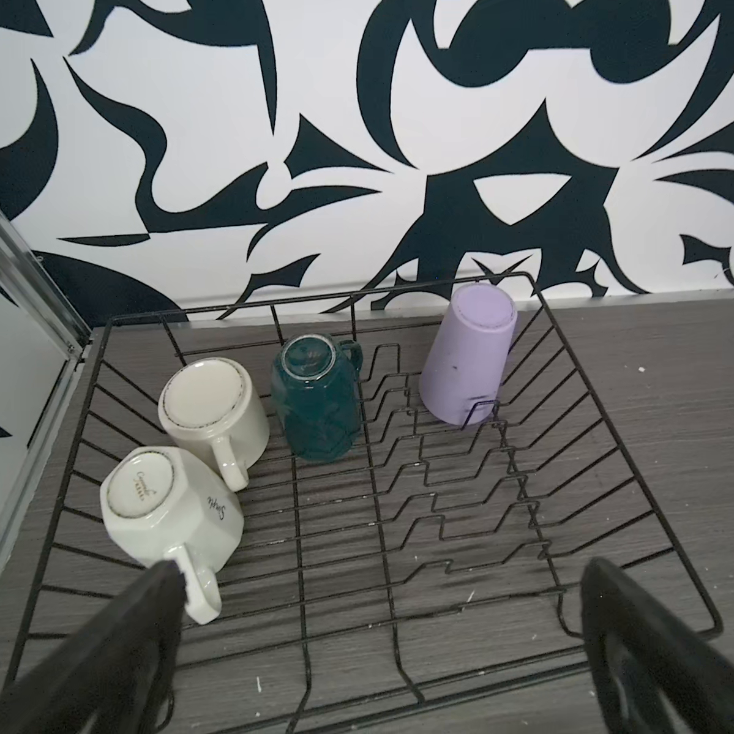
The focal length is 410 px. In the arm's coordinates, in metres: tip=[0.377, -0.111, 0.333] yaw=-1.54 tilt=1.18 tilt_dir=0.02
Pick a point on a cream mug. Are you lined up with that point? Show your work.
Cream mug: at (214, 407)
Going straight down, the gripper lands at: (367, 689)
Error right in the image ≈ -0.133 m
Error up in the image ≈ 0.175 m
Image right, in the arm's axes = (cos(yaw), sin(yaw)) = (cos(-1.54), sin(-1.54)) = (0.031, -1.000)
Image up, in the arm's axes = (-sin(yaw), cos(yaw)) = (1.000, 0.031)
Move = error right * image right + error up * image up = -0.133 * (0.031, -1.000) + 0.175 * (1.000, 0.031) = (0.171, 0.138) m
Target = tip + move = (0.377, -0.111) + (0.171, 0.138) = (0.548, 0.027) m
Length of the move = sqrt(0.171^2 + 0.138^2) = 0.220 m
Lined up (within 0.02 m)? 0.220 >= 0.02, so no
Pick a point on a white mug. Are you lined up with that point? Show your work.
White mug: at (163, 510)
Going straight down, the gripper lands at: (367, 689)
Error right in the image ≈ -0.137 m
Error up in the image ≈ 0.081 m
Image right, in the arm's axes = (cos(yaw), sin(yaw)) = (cos(-1.54), sin(-1.54)) = (0.031, -1.000)
Image up, in the arm's axes = (-sin(yaw), cos(yaw)) = (1.000, 0.031)
Move = error right * image right + error up * image up = -0.137 * (0.031, -1.000) + 0.081 * (1.000, 0.031) = (0.077, 0.140) m
Target = tip + move = (0.377, -0.111) + (0.077, 0.140) = (0.454, 0.029) m
Length of the move = sqrt(0.077^2 + 0.140^2) = 0.160 m
Lined up (within 0.02 m)? 0.160 >= 0.02, so no
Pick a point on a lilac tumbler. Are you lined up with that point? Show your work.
Lilac tumbler: at (471, 355)
Going straight down, the gripper lands at: (367, 689)
Error right in the image ≈ 0.097 m
Error up in the image ≈ 0.227 m
Image right, in the arm's axes = (cos(yaw), sin(yaw)) = (cos(-1.54), sin(-1.54)) = (0.031, -1.000)
Image up, in the arm's axes = (-sin(yaw), cos(yaw)) = (1.000, 0.031)
Move = error right * image right + error up * image up = 0.097 * (0.031, -1.000) + 0.227 * (1.000, 0.031) = (0.230, -0.090) m
Target = tip + move = (0.377, -0.111) + (0.230, -0.090) = (0.607, -0.201) m
Length of the move = sqrt(0.230^2 + (-0.090)^2) = 0.247 m
Lined up (within 0.02 m)? 0.247 >= 0.02, so no
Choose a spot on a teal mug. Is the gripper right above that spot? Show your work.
Teal mug: at (317, 400)
Going straight down, the gripper lands at: (367, 689)
Error right in the image ≈ -0.043 m
Error up in the image ≈ 0.175 m
Image right, in the arm's axes = (cos(yaw), sin(yaw)) = (cos(-1.54), sin(-1.54)) = (0.031, -1.000)
Image up, in the arm's axes = (-sin(yaw), cos(yaw)) = (1.000, 0.031)
Move = error right * image right + error up * image up = -0.043 * (0.031, -1.000) + 0.175 * (1.000, 0.031) = (0.174, 0.048) m
Target = tip + move = (0.377, -0.111) + (0.174, 0.048) = (0.551, -0.063) m
Length of the move = sqrt(0.174^2 + 0.048^2) = 0.180 m
Lined up (within 0.02 m)? 0.180 >= 0.02, so no
